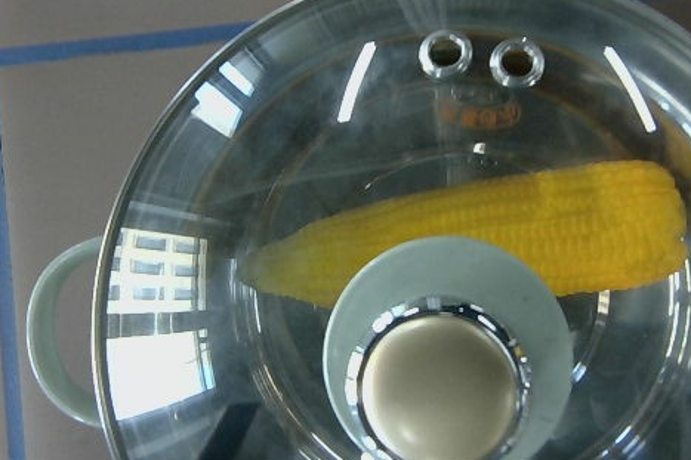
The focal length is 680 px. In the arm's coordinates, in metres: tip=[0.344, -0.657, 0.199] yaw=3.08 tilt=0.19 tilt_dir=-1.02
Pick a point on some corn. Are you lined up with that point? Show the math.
Corn: at (563, 218)
Where the gripper would land: (469, 412)
Offset right in the picture ~ 0.031 m
Offset up in the picture ~ 0.042 m
Picture right, in the arm's axes = (cos(yaw), sin(yaw)) = (cos(3.08), sin(3.08)) = (-0.998, 0.062)
Picture up, in the arm's axes = (-sin(yaw), cos(yaw)) = (-0.062, -0.998)
Move = offset right * picture right + offset up * picture up = 0.031 * (-0.998, 0.062) + 0.042 * (-0.062, -0.998) = (-0.034, -0.040) m
New position = tip + move = (0.344, -0.657) + (-0.034, -0.040) = (0.310, -0.697) m
Distance to move = sqrt((-0.034)**2 + (-0.040)**2) = 0.052 m
Lined up (within 0.02 m)? 0.052 >= 0.02, so no
